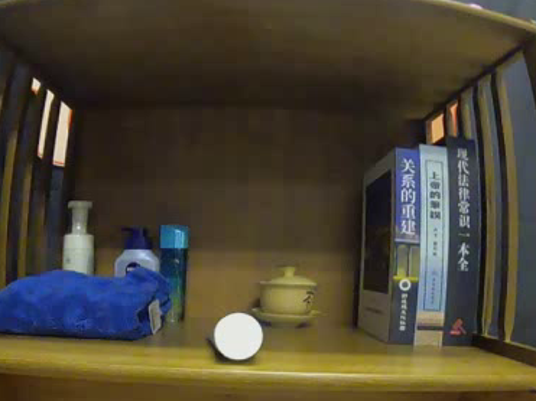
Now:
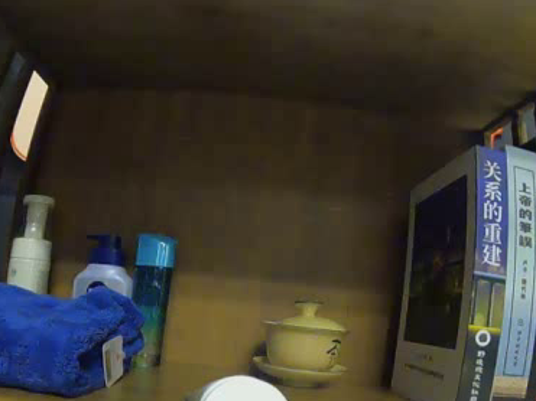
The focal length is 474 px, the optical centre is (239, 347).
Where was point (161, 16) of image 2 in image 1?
[159, 60]
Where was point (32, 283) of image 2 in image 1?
[83, 267]
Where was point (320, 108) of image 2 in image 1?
[290, 114]
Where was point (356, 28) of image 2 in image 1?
[307, 59]
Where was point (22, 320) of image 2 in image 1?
[97, 294]
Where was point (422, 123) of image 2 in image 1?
[374, 119]
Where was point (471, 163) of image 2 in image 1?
[392, 161]
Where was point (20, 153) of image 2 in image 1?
[59, 164]
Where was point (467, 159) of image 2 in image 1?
[390, 157]
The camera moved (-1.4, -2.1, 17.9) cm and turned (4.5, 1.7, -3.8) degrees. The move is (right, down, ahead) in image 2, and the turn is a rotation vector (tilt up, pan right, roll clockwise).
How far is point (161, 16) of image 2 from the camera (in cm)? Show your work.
Same point in image 1: (159, 60)
Lens distortion: too large to triangulate
Depth by eye ≈ 34.3 cm
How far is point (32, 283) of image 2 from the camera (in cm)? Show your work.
Same point in image 1: (83, 267)
Lens distortion: too large to triangulate
Depth by eye ≈ 47.7 cm
